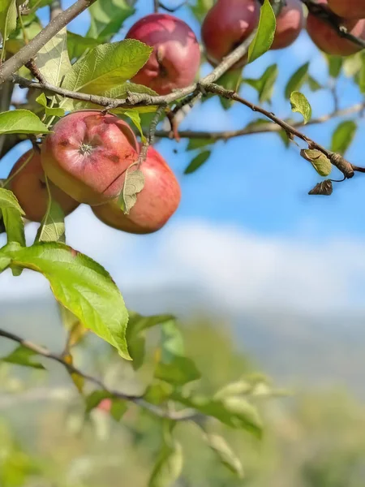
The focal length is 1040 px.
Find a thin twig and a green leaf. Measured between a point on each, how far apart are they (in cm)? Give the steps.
Thin twig: pixel (286, 127), depth ~ 76.4 cm
Green leaf: pixel (107, 66), depth ~ 82.7 cm
Difference across the image ~ 14.7 cm
Depth difference = 82.7 - 76.4 = 6.3 cm
Distance = sqrt(difference across the image**2 + depth difference**2) = sqrt(14.7**2 + 6.3**2) = 16.0 cm
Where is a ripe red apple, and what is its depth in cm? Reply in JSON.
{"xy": [89, 155], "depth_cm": 85.6}
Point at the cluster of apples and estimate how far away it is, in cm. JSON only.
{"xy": [94, 174], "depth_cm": 85.5}
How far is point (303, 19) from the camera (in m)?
1.15
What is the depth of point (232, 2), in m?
1.10
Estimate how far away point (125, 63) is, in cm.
82.3
